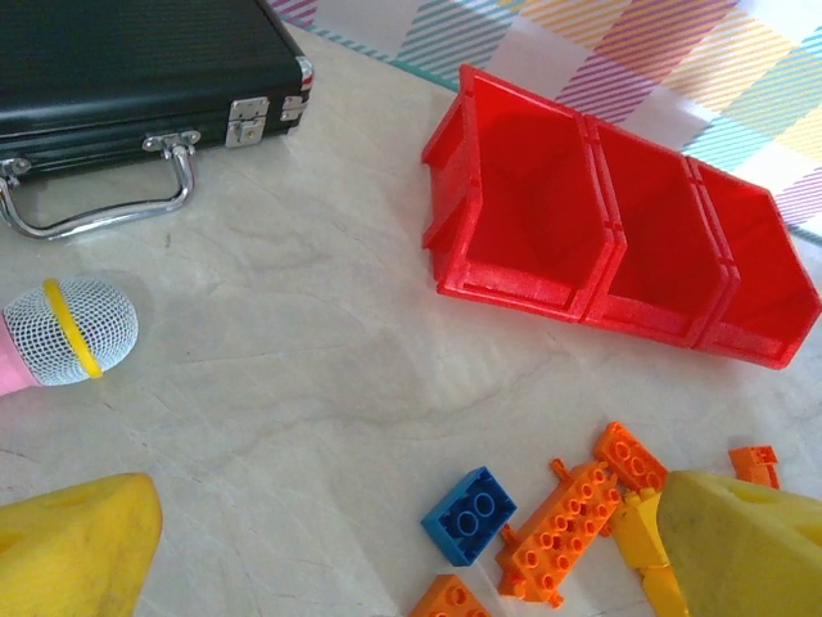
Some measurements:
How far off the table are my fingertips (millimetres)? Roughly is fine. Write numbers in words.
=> Two hundred two millimetres
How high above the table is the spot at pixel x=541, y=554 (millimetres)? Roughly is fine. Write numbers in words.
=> Nineteen millimetres
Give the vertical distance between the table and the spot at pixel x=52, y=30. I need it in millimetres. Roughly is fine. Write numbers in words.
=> Sixty-five millimetres
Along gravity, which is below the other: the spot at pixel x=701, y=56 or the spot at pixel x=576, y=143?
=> The spot at pixel x=576, y=143
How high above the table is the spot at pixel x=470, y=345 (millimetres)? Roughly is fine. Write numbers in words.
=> Zero millimetres
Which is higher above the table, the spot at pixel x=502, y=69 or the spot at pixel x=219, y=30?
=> The spot at pixel x=219, y=30
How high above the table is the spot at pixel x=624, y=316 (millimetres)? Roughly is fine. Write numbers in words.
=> Thirty-seven millimetres
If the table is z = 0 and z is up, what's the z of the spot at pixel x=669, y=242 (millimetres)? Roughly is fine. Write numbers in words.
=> Forty-eight millimetres
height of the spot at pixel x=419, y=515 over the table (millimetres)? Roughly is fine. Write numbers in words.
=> Zero millimetres
